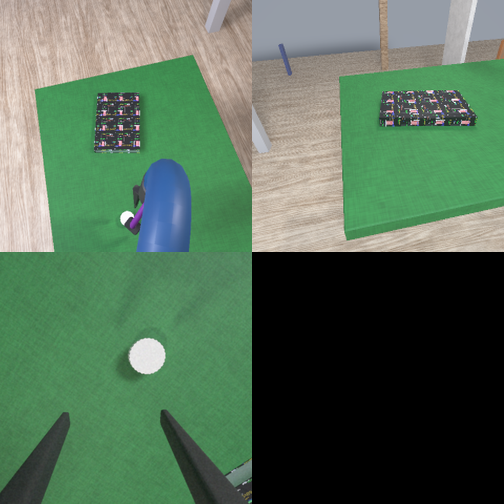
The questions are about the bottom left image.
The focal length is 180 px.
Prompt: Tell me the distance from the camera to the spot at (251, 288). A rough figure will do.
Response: 24 cm

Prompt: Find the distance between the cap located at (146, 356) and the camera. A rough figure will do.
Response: 22 cm

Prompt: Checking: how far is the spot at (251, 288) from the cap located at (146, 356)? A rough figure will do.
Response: 16 cm

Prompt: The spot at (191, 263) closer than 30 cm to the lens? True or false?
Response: True

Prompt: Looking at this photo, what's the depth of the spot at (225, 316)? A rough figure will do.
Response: 24 cm

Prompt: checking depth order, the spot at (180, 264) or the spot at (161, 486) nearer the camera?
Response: The spot at (180, 264)

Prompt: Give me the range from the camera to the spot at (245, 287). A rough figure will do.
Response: 24 cm

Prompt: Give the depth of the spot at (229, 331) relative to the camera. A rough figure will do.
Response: 25 cm

